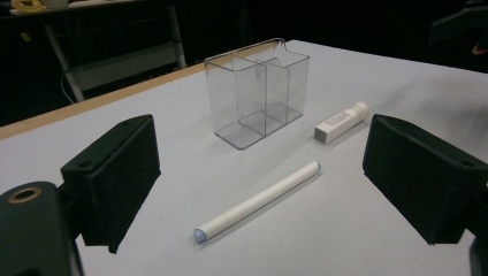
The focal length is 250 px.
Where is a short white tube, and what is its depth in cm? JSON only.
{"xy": [342, 121], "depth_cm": 31.7}
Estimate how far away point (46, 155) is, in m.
0.330
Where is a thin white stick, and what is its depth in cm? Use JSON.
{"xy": [258, 200], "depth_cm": 23.2}
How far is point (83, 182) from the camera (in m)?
0.061
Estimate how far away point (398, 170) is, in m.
0.081
